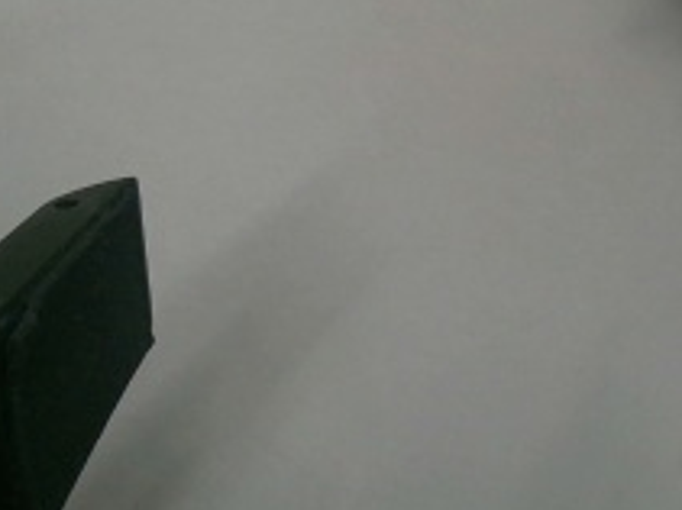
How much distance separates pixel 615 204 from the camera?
226 mm

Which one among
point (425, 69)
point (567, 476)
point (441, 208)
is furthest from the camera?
point (425, 69)

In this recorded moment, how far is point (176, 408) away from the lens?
14.6 centimetres

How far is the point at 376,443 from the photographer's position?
159 millimetres

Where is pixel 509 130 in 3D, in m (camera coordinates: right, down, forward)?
(0.054, -0.040, 0.224)

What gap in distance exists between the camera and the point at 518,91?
234 mm

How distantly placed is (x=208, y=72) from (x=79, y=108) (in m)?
0.036

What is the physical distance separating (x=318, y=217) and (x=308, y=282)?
19 millimetres

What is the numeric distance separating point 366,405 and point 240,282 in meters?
0.040

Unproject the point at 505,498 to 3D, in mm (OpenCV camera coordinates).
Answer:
(38, 56, 165)

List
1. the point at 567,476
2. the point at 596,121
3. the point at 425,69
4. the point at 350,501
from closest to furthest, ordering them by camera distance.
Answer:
the point at 350,501
the point at 567,476
the point at 425,69
the point at 596,121

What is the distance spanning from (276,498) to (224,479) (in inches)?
0.45

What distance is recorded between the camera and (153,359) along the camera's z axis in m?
0.149

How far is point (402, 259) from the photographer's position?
18.5cm

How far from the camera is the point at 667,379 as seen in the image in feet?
0.657

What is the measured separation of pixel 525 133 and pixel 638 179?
0.149 feet

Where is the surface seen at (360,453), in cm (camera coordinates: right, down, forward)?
(0.4, 4.3, 15.7)

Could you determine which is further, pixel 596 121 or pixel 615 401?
pixel 596 121

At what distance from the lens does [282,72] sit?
0.653 feet

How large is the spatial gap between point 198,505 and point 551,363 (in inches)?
3.86

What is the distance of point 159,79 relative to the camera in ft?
0.599

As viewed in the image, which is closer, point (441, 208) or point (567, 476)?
point (567, 476)

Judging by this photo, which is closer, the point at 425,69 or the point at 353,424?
the point at 353,424
